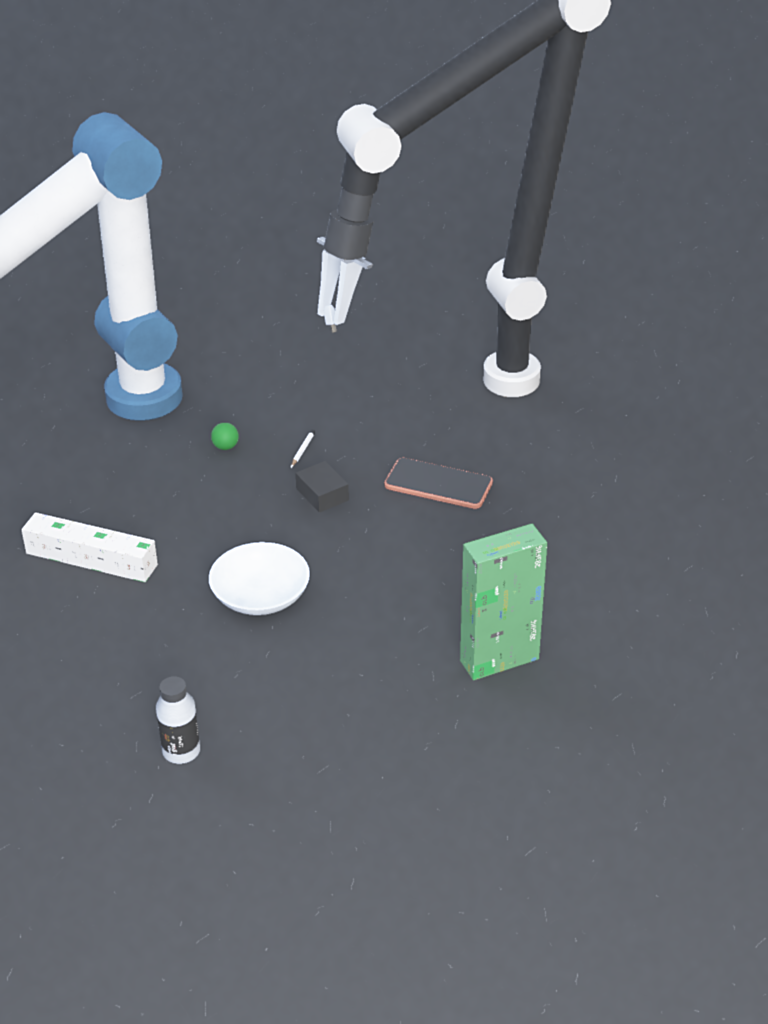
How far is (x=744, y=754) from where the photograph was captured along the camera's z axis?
1.920 meters

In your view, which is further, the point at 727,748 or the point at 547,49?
the point at 547,49

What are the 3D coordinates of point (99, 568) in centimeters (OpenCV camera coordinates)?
(-38.3, 7.6, 217.8)

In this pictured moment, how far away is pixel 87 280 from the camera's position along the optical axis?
2748 mm

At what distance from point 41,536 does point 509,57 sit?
0.891 meters

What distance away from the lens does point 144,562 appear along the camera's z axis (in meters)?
2.147

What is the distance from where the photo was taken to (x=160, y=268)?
277.5cm

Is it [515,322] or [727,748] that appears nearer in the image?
[727,748]

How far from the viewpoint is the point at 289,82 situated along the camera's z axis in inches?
130.97

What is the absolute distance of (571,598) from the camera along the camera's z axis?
2131 millimetres

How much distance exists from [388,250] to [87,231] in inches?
21.25

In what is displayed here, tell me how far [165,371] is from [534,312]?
1.869 ft

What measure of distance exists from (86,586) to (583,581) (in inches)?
26.10

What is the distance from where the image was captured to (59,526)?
2.186 metres

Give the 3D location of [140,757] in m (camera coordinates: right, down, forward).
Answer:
(-0.290, 0.292, 1.927)

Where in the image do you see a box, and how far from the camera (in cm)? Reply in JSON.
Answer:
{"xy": [90, 547], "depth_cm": 215.7}

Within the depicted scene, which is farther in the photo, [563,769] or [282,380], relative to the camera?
[282,380]

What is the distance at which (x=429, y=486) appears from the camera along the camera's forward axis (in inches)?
90.55
